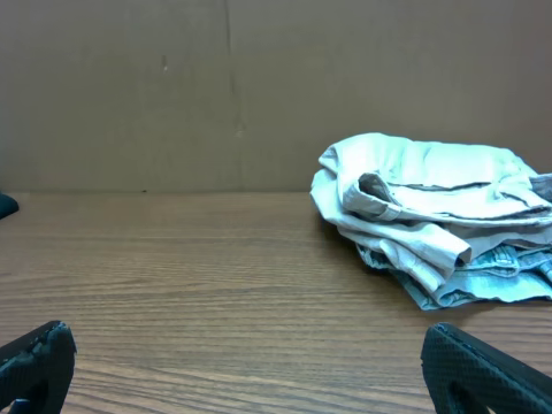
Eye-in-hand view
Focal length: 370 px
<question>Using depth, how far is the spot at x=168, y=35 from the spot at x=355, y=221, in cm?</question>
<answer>Somewhere around 37.3 centimeters.</answer>
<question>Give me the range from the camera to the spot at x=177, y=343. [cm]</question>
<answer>Maybe 33.8 centimeters.</answer>
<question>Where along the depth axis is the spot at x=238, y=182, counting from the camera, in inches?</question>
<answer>I'd say 25.1 inches.</answer>
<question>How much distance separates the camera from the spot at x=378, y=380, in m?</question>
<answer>Somewhere near 0.301 meters.</answer>
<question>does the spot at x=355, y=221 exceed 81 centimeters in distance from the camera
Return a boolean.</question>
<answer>False</answer>
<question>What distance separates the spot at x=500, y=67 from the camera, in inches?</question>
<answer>I'd say 20.4 inches.</answer>
